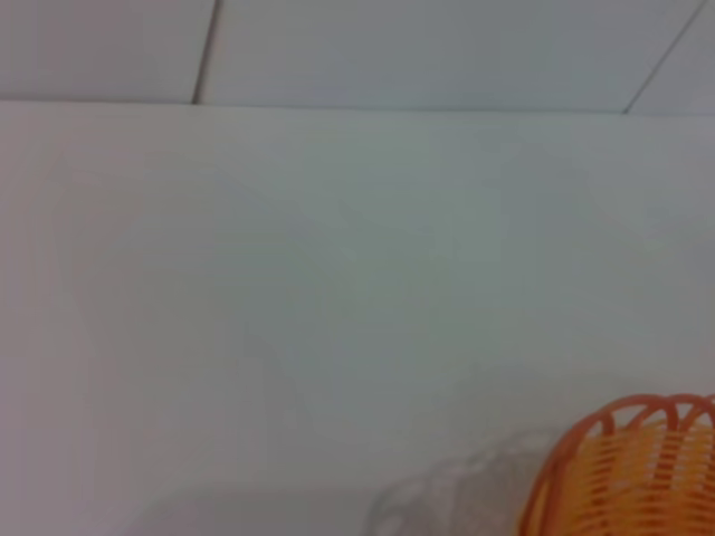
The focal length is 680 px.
From the camera, how far is pixel (337, 89)? (Unit: inches) Reply in plain English. -> The camera is 15.8 inches from pixel (337, 89).
From the camera, how far is pixel (227, 262)? (Unit: inches) Reply in plain English. -> The camera is 11.6 inches from pixel (227, 262).
From the camera, how far is pixel (124, 82)? (Unit: inches) Reply in plain English. -> The camera is 13.1 inches from pixel (124, 82).
From the camera, how far is pixel (456, 396)? (Unit: inches) Reply in plain English. -> The camera is 11.3 inches from pixel (456, 396).
From the camera, how far is pixel (655, 342)? (Unit: inches) Reply in plain English. -> The camera is 14.4 inches from pixel (655, 342).
From the camera, how far is pixel (258, 201)? (Unit: inches) Reply in plain English. -> The camera is 13.0 inches from pixel (258, 201).
what is distance between pixel (227, 262) and pixel (258, 201)
(Unit: inches) Reply in plain English. -> Best guess: 1.9 inches.
What's the spatial distance between pixel (124, 82) and pixel (456, 396)? (Unit: inches) Reply in plain English. -> approx 8.5 inches
